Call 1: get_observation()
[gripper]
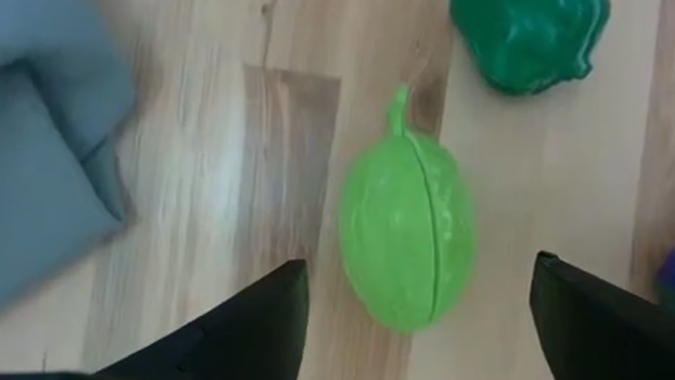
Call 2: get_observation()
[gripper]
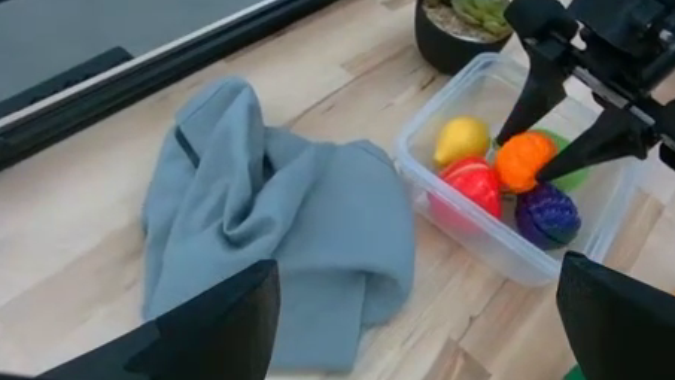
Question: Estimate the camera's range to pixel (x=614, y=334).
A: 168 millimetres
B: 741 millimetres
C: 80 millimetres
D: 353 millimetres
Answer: C

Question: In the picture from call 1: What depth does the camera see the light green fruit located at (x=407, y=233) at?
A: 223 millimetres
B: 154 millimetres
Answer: B

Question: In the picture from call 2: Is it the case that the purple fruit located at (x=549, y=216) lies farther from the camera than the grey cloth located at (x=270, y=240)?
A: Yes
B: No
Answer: A

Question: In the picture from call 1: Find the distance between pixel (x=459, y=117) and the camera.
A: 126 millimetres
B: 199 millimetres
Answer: B

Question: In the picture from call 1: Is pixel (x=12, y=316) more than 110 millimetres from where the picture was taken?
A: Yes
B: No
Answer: A

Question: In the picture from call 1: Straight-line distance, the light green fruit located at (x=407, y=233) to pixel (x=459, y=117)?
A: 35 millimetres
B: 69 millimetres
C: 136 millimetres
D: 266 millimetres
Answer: B

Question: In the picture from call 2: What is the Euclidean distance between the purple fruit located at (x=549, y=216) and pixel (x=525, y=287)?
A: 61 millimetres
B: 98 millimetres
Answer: A

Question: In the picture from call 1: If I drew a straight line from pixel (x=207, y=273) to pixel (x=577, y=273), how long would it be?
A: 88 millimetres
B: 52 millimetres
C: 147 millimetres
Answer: C

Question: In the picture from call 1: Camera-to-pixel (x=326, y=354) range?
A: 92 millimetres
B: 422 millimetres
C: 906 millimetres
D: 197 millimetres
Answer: D

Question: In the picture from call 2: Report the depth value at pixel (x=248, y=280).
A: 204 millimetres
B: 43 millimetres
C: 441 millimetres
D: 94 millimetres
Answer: D

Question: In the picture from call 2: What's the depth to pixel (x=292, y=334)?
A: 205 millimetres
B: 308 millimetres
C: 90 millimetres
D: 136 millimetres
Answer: B

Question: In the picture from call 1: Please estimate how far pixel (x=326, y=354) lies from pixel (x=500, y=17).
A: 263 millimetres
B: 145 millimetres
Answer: B

